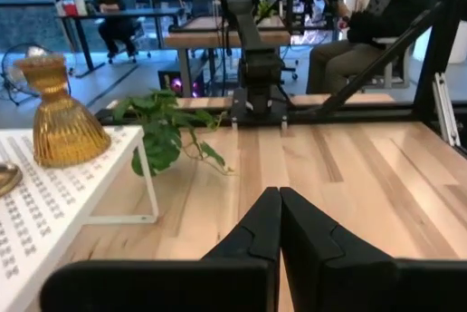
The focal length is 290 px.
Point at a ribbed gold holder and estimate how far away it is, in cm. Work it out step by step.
Position in the image: (71, 139)
Edges: (52, 54), (75, 163)
Size in pixels = sqrt((75 - 52)^2 + (163 - 54)^2) = 111 px
True size ≈ 10.2 cm
Depth = focal length * true size / size in pixels = 290 * 10.2 / 111 = 26.6 cm
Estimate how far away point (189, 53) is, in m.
1.925
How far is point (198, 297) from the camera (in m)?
0.036
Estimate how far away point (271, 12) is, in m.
2.003
